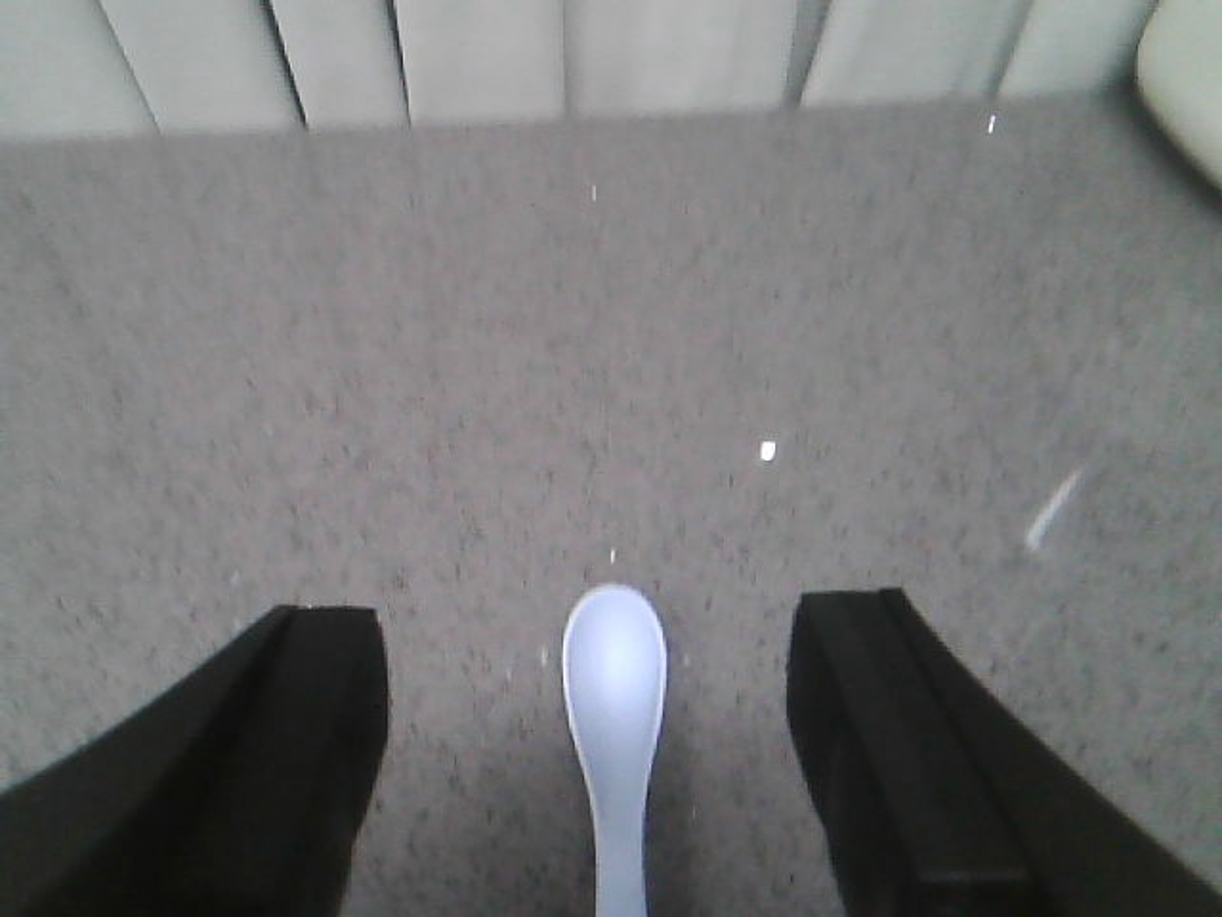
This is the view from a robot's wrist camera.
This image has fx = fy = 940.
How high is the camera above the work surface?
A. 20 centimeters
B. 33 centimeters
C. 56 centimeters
B.
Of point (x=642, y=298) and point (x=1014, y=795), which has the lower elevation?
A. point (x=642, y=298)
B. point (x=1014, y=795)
A.
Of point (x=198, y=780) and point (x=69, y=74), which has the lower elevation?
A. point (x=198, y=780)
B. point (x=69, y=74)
B.
